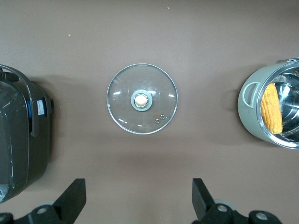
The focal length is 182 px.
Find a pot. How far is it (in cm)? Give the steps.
Pixel: (250, 112)
Edges: (268, 65), (268, 142)
Size in pixels = 142 - 65 = 77 px
Real size ≈ 22.0 cm
Depth = focal length · real size / size in pixels = 182 · 22.0 / 77 = 52.0 cm
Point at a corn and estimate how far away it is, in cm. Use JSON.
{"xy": [271, 108], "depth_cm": 51.8}
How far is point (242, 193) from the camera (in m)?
0.64
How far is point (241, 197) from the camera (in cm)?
63.7
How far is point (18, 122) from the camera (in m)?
0.46
